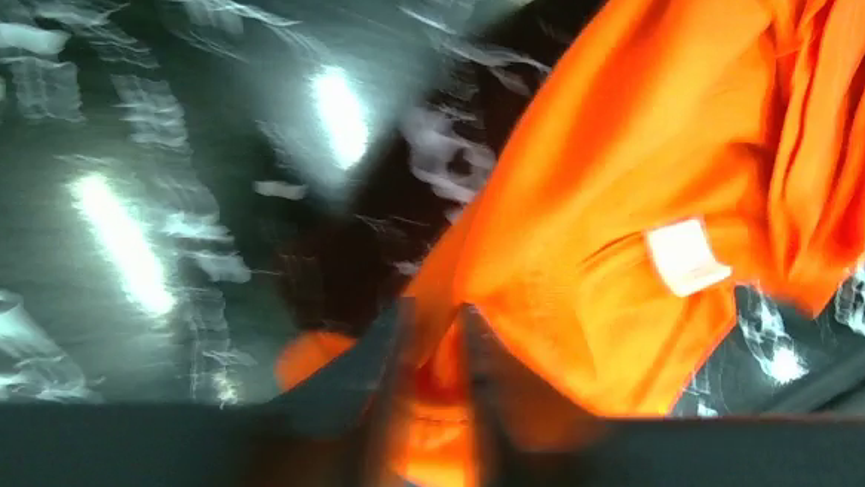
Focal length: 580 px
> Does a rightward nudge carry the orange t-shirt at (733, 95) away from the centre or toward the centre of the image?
away from the centre
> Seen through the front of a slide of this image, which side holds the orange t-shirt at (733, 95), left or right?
right
